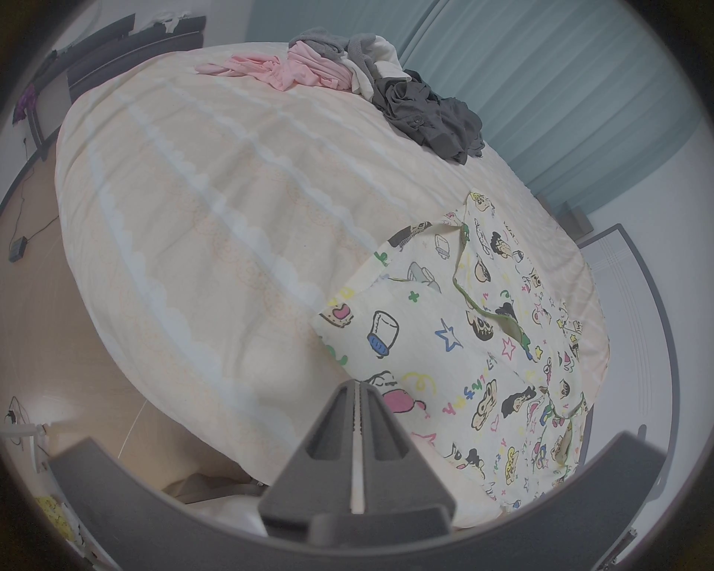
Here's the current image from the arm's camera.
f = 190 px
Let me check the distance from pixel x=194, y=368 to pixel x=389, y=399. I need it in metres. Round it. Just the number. 0.12
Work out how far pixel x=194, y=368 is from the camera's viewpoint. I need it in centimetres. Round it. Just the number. 9
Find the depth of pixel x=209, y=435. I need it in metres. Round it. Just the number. 0.08
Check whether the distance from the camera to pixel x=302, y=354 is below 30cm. Yes.
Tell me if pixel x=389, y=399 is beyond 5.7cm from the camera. Yes.
